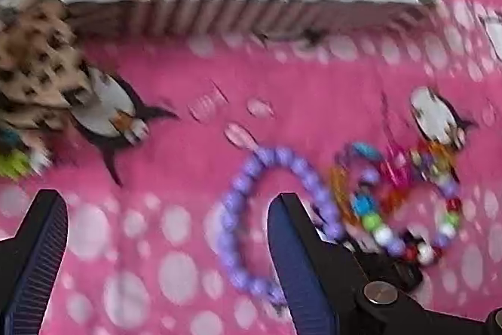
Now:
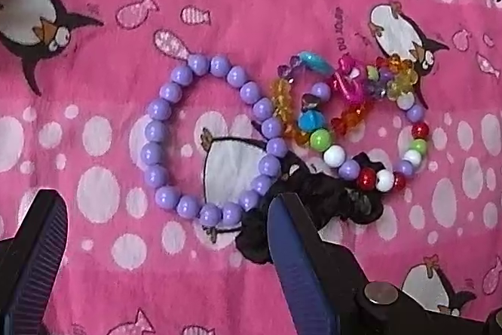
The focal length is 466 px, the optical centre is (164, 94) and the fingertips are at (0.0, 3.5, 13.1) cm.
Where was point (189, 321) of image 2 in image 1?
out of view
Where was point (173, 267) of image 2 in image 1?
out of view
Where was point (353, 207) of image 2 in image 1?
[399, 279]
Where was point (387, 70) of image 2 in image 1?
[428, 153]
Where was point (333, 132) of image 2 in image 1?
[382, 213]
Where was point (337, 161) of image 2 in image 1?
[386, 240]
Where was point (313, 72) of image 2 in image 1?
[366, 159]
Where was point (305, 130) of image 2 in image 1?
[358, 212]
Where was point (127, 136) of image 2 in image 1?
[204, 224]
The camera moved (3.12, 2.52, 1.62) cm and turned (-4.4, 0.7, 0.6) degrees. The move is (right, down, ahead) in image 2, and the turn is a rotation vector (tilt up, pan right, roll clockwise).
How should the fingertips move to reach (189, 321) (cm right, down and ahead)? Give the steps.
Match in image 1: out of view, so can't triangulate
Depth by eye ≈ 16.8 cm
Right of the camera ≈ 1.0 cm
Down from the camera ≈ 9.0 cm
From the fingertips = (right, down, depth) - fingertips = (1.0, 9.0, 16.8) - (0.0, 3.5, 13.1) = (1.0, 5.5, 3.7) cm
Is that point where the fingertips would close? no
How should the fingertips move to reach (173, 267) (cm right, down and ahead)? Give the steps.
Match in image 1: out of view, so can't triangulate
Depth by eye ≈ 17.6 cm
Right of the camera ≈ 0.4 cm
Down from the camera ≈ 6.9 cm
From the fingertips = (right, down, depth) - fingertips = (0.4, 6.9, 17.6) - (0.0, 3.5, 13.1) = (0.4, 3.4, 4.5) cm
Is that point where the fingertips would close? no
